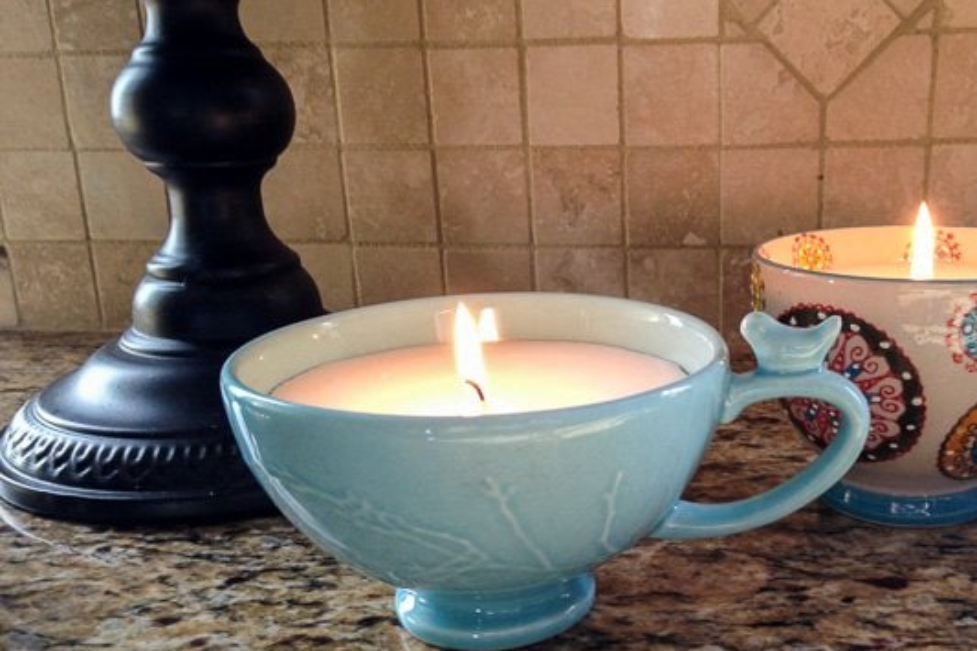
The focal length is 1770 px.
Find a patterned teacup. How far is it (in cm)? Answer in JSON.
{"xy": [950, 354], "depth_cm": 49.0}
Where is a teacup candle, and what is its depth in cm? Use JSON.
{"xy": [514, 448], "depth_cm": 39.6}
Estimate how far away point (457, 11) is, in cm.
67.9
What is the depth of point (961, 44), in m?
0.658
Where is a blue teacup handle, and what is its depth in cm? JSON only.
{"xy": [781, 380], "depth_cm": 44.6}
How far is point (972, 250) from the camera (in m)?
0.576
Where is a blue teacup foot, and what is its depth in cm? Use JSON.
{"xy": [493, 615], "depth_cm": 45.3}
